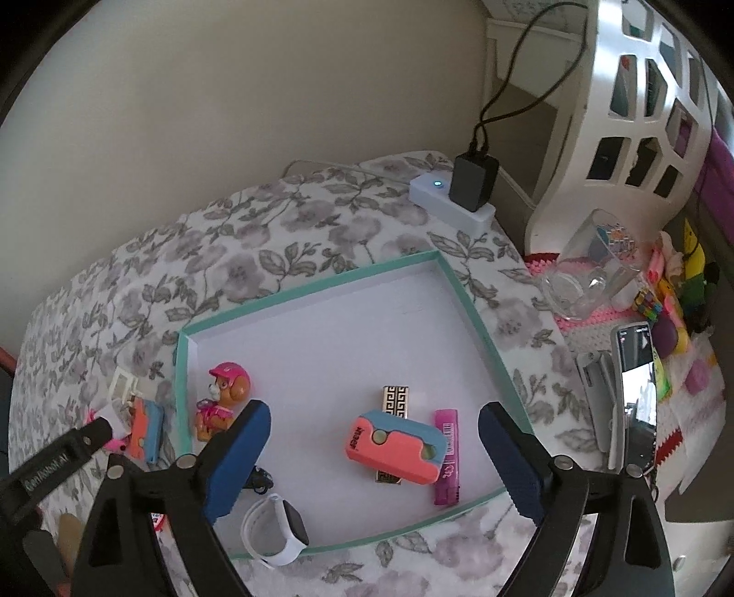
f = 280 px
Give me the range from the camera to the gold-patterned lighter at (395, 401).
It's 22.0cm away.

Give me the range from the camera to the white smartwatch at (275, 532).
It's 18.2cm away.

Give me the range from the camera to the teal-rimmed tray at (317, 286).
It's 27.2cm away.

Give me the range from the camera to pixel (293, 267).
It's 31.9cm away.

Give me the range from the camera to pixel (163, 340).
It's 27.1cm away.

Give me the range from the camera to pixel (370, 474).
It's 20.7cm away.

